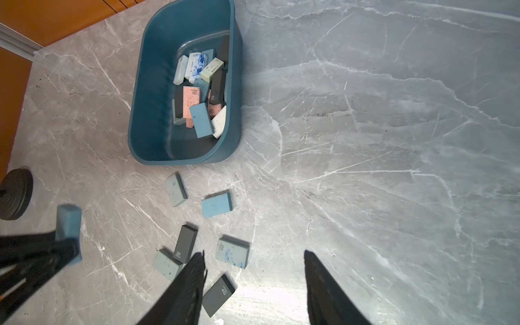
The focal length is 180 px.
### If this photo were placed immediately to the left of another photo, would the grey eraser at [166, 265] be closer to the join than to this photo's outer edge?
no

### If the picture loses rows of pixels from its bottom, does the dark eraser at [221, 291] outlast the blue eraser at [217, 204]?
no

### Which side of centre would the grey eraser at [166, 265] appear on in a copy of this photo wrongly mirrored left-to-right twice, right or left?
left

